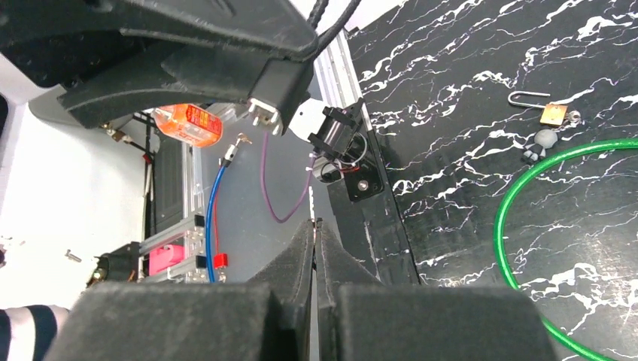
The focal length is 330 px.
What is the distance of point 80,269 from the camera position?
0.906 metres

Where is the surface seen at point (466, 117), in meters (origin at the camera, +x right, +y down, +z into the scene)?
(0.242, -0.109, 0.534)

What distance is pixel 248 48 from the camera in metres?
0.133

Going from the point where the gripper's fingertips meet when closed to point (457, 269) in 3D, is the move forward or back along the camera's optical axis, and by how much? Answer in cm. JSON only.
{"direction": "forward", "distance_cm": 33.8}

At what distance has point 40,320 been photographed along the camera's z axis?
0.891m

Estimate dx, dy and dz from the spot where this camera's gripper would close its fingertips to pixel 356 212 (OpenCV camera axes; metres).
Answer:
(0.071, 0.034, 0.456)

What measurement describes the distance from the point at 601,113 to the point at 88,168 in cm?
262.9

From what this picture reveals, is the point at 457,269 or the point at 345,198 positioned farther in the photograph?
the point at 345,198

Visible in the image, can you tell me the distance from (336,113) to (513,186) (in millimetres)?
279

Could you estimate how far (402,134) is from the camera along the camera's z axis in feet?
1.946

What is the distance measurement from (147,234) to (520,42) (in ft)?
8.309

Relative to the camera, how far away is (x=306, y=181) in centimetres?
69.1

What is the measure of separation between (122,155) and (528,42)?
2.627 metres

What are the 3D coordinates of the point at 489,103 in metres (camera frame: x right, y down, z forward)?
(0.272, -0.129, 0.519)

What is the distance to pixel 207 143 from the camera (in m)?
0.888

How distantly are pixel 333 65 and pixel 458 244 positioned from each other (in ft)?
1.520

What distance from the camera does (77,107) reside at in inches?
6.19

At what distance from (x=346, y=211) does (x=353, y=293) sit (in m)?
0.587

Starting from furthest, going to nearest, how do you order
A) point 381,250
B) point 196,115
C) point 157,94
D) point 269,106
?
point 196,115 → point 381,250 → point 157,94 → point 269,106

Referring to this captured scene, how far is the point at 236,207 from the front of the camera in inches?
31.27

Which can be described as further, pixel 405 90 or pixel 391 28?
pixel 391 28

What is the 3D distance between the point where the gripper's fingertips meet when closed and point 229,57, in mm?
98

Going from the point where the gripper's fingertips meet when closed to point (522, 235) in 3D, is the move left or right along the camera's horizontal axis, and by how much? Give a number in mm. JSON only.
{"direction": "right", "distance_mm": 285}

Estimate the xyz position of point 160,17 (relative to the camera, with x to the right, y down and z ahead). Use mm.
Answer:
(-61, -63, 123)

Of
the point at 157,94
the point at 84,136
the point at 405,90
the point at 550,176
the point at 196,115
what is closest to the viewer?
the point at 157,94

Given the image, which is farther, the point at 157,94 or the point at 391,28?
the point at 391,28

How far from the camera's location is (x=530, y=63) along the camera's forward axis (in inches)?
19.66
